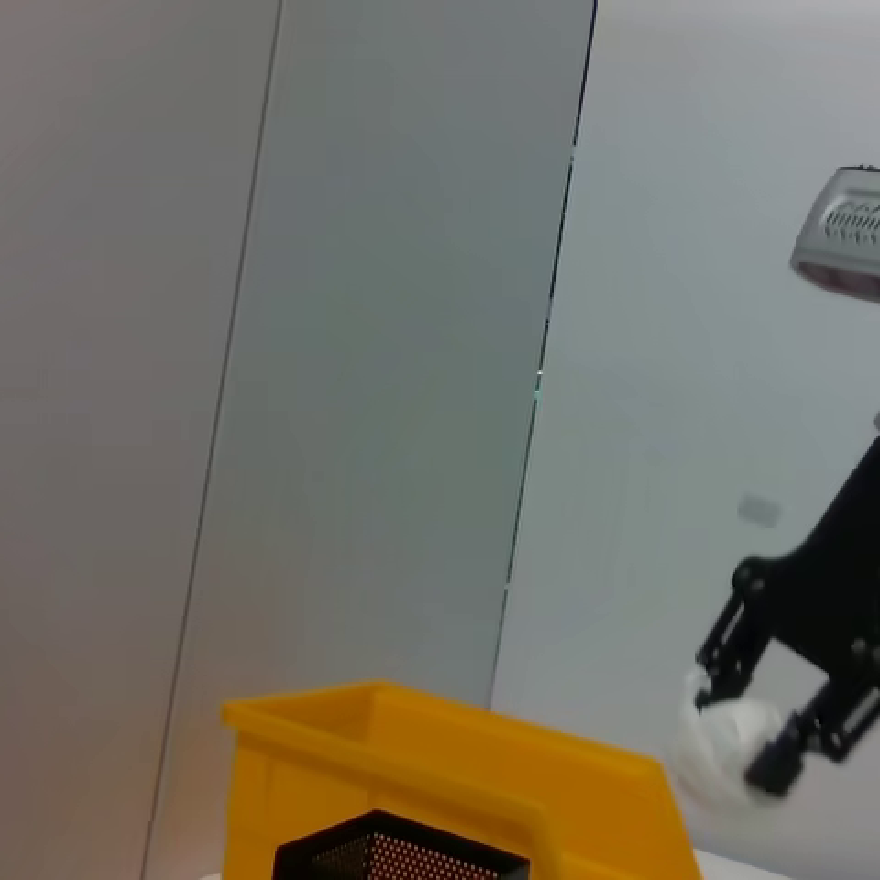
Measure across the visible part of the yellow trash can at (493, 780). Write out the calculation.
Real size ≈ 21.8 cm
Opposite edges: (233, 780), (666, 780)
Size in pixels = 666 - 233 = 433 px
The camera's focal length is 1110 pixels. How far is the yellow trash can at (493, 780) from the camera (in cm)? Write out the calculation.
Depth = focal length * real size / size in pixels = 1110 * 21.8 / 433 = 55.9 cm
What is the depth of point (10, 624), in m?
0.503
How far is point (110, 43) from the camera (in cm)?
51.3
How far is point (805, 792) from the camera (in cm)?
84.4
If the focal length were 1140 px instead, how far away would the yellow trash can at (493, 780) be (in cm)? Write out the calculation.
Depth = focal length * real size / size in pixels = 1140 * 21.8 / 433 = 57.4 cm
